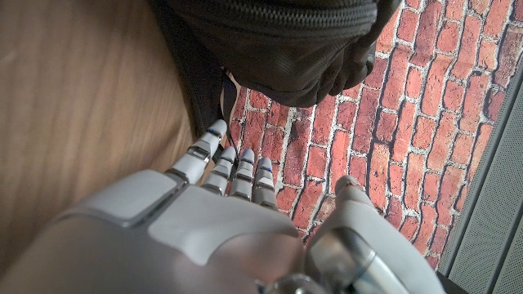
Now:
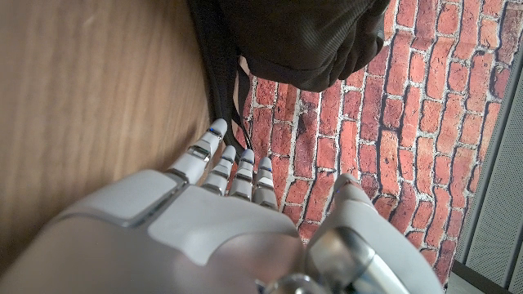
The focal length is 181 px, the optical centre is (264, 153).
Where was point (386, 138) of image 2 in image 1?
[377, 151]
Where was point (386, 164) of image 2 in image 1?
[376, 177]
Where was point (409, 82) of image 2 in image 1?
[405, 97]
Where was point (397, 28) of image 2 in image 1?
[397, 42]
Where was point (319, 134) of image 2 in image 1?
[311, 142]
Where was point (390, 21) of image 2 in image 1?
[390, 34]
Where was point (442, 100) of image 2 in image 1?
[436, 117]
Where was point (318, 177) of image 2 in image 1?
[306, 186]
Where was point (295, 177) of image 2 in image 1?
[284, 184]
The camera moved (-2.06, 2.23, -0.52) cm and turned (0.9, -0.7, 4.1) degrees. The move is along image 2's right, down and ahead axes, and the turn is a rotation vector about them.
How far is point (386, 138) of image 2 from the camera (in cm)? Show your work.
In image 1: (377, 151)
Lens distortion: small
Corrected for the turn = (377, 151) rotated by (-0.9, 0.7, -4.1) degrees = (380, 146)
Disparity in y = 146 - 138 = 8 px, too small to triangulate
Depth ≈ 57.4 cm
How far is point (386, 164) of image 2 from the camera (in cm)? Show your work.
In image 1: (376, 177)
Lens distortion: small
Corrected for the turn = (376, 177) rotated by (-0.9, 0.7, -4.1) degrees = (381, 172)
Disparity in y = 172 - 164 = 8 px, too small to triangulate
Depth ≈ 56.6 cm
